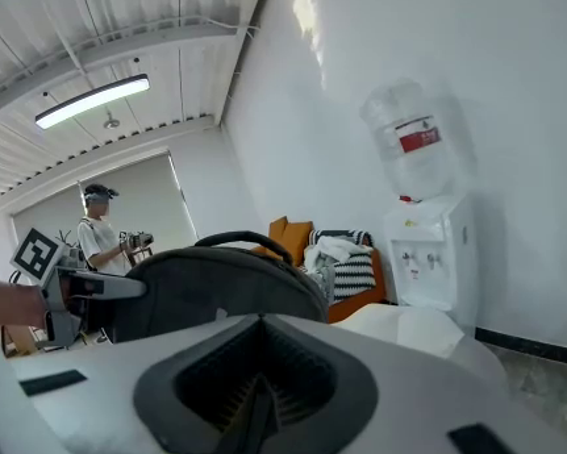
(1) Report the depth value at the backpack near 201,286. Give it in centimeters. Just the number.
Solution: 25.6
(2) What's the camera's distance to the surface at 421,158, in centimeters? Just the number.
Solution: 61.2
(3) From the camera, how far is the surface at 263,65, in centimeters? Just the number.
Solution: 154.2
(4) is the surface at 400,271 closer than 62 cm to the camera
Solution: No
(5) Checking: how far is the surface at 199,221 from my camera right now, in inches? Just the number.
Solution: 118.3
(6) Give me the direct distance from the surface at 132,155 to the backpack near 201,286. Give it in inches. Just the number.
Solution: 140.2
